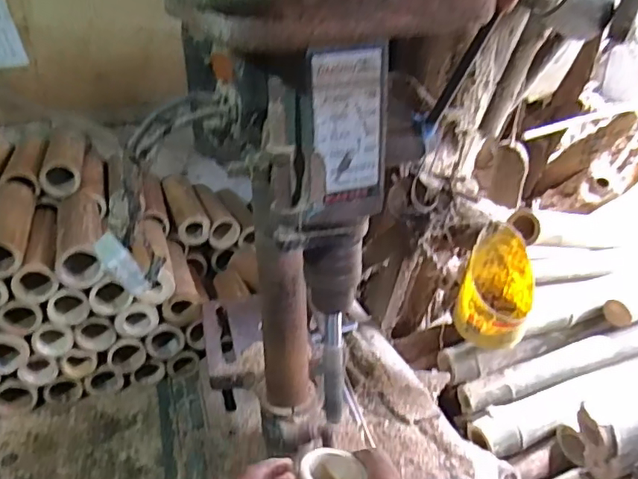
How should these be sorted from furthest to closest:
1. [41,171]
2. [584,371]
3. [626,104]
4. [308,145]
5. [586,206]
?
[626,104] > [586,206] > [584,371] > [41,171] > [308,145]

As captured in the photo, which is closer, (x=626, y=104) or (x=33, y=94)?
(x=33, y=94)

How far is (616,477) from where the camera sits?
2.422 feet

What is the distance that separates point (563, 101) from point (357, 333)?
2.806 ft

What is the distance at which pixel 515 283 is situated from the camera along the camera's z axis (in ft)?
2.484

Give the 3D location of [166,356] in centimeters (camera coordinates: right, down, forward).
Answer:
(-22.2, 17.0, 78.8)

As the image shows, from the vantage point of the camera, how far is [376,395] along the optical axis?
74.0 cm

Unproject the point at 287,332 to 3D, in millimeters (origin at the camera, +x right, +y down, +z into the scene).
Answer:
(-31, 91, 534)

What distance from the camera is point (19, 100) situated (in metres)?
0.914

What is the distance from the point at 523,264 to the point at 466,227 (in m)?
0.093

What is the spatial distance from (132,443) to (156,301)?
0.607 feet

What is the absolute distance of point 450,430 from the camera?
709mm

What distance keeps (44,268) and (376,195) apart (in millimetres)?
488

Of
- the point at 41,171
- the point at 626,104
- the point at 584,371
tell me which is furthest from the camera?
the point at 626,104

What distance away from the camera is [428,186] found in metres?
0.722

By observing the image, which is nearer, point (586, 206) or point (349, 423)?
point (349, 423)

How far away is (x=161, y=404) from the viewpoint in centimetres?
76.4

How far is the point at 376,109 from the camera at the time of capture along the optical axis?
319 millimetres

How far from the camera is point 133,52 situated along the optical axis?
0.893m

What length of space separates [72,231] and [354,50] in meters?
0.523

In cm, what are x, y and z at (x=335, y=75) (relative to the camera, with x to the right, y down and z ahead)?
(0.9, -9.0, 30.1)

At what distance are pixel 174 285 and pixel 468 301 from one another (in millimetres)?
391
